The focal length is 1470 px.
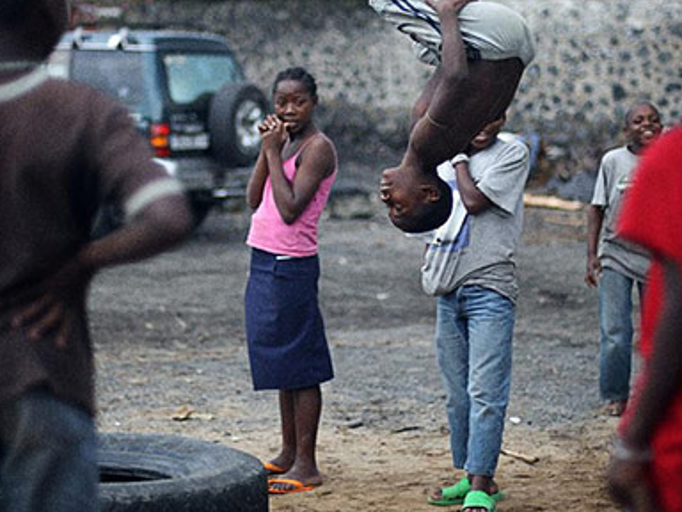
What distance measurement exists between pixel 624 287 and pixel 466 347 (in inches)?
71.6

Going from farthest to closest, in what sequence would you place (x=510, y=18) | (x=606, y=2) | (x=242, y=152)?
(x=606, y=2) → (x=242, y=152) → (x=510, y=18)

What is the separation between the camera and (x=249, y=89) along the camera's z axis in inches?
621

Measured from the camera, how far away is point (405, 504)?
21.7 ft

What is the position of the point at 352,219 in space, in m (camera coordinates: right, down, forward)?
(0.14, -0.45, 18.37)

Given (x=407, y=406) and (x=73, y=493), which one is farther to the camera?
(x=407, y=406)

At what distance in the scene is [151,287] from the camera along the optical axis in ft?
43.4

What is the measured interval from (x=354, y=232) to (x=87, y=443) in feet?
47.0

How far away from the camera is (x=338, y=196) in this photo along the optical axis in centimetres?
1883

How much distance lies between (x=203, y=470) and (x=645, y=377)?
344cm

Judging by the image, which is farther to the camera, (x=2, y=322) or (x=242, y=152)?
(x=242, y=152)

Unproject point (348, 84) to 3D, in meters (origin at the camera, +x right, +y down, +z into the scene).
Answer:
(0.12, -2.59, 22.22)

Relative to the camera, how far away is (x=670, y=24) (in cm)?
2024

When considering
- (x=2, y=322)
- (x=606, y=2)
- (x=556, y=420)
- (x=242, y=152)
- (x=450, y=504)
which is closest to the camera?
(x=2, y=322)

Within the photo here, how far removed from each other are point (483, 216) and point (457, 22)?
1597 mm

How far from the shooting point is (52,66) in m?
15.5

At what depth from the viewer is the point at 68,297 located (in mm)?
2970

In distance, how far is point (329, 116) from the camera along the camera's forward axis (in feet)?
73.1

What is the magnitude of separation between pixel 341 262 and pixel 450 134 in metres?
9.69

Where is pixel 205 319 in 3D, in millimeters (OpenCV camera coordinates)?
(-1069, 495, 11640)

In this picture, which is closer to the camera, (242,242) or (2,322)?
(2,322)

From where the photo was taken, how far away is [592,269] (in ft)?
28.1

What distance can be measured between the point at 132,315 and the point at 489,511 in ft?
19.7
